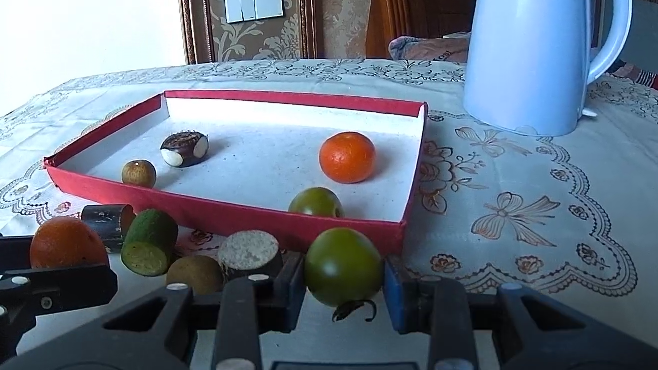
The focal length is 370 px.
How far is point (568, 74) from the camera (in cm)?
34.3
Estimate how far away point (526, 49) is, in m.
0.344
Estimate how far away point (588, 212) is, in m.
0.241
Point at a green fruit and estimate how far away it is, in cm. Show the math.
Location: (343, 265)
Opposite edges: (332, 228), (351, 301)
Size in the image = √((351 - 332)² + (301 - 228)²) = 75 px
Real size ≈ 2.7 cm
Distance from the camera = focal length · real size / size in the image = 370 · 2.7 / 75 = 13.3 cm
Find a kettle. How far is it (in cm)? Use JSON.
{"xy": [529, 72], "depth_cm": 35.0}
